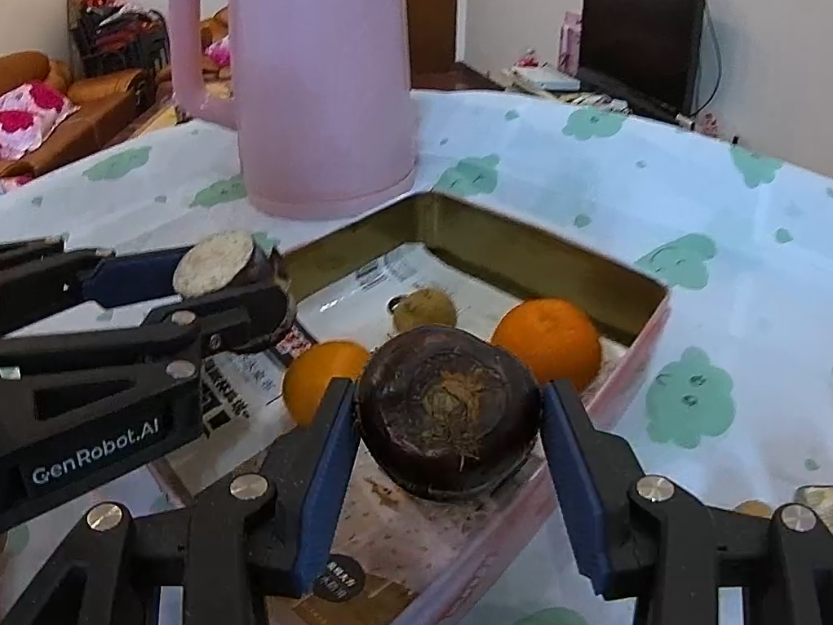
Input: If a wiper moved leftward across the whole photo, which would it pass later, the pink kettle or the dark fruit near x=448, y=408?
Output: the pink kettle
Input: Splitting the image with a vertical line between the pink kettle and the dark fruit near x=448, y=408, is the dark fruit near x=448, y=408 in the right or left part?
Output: right
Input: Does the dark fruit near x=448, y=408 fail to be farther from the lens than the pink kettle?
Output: yes
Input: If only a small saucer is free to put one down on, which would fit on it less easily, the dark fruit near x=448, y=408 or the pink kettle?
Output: the pink kettle
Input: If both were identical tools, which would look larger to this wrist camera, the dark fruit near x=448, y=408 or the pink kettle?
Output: the dark fruit
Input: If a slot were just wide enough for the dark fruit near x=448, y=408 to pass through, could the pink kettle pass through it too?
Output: no
